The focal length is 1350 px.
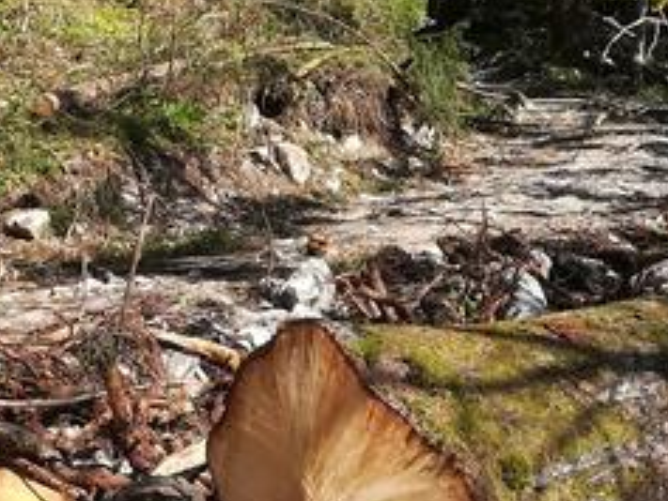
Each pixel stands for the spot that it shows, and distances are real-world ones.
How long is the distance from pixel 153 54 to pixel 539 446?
6.32 m

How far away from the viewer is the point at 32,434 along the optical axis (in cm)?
413

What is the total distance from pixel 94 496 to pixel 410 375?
130cm

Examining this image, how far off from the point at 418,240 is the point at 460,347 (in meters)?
4.12

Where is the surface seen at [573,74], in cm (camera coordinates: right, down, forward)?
(265, -194, 1526)

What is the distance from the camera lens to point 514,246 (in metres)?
6.38

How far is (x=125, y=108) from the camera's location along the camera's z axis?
8635mm

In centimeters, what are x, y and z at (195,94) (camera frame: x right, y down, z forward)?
(-93, -104, 912)

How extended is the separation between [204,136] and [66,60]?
1512 mm

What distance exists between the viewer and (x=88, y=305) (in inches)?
232

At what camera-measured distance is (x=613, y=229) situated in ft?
24.7

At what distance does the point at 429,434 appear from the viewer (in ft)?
9.93

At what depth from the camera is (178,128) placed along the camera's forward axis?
8.70 meters

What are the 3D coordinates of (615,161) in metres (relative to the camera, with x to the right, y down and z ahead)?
(2.12, -0.66, 10.33)

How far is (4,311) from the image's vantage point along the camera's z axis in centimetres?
585

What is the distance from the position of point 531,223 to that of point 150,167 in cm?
234

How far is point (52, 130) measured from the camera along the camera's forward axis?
8145 millimetres

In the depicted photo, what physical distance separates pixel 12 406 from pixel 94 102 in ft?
15.1
